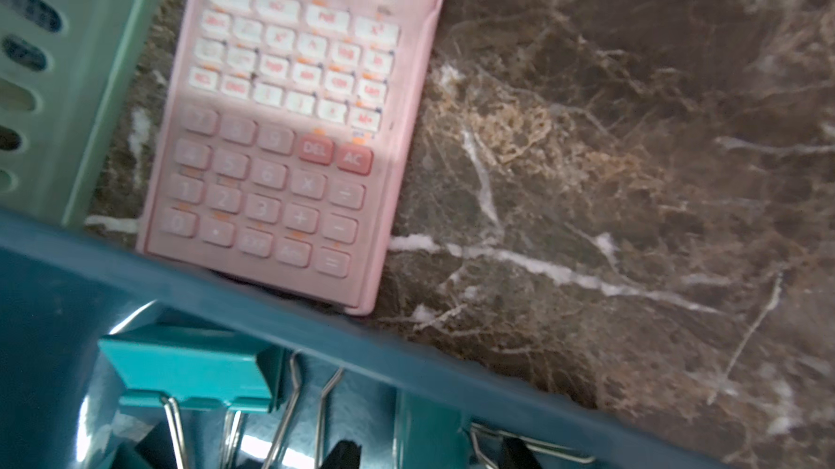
From the camera's view, to catch the pink scientific calculator before it topples sideways into the teal binder clip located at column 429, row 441, put the support on its left or right side?
A: left
B: right

B

Which of the pink scientific calculator or the teal binder clip would come nearer the other if slid leftward in the camera's view?
A: the pink scientific calculator
B: the teal binder clip

B

